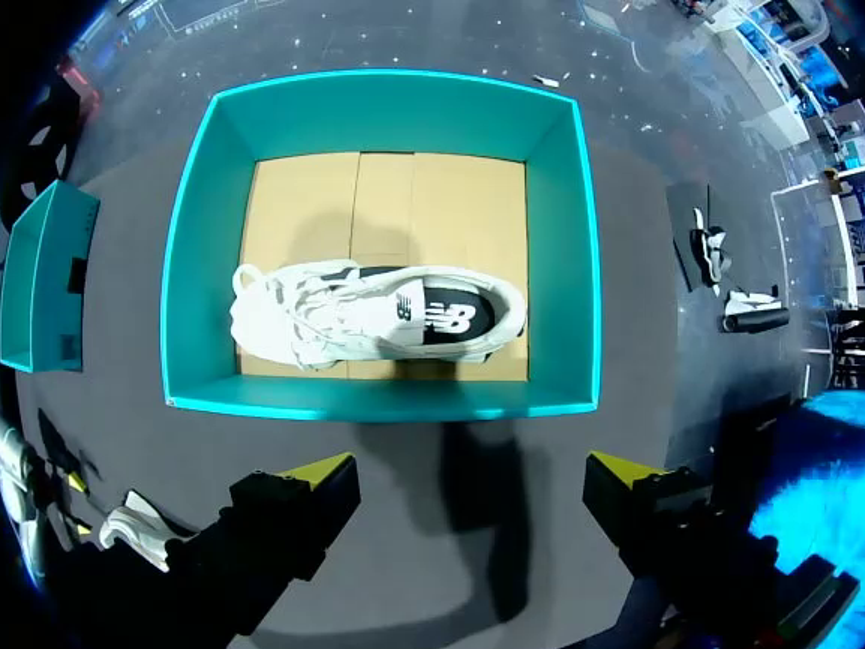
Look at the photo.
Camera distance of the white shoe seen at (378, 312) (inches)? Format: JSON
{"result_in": 9.7}
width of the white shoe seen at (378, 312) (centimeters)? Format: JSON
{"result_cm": 7.1}
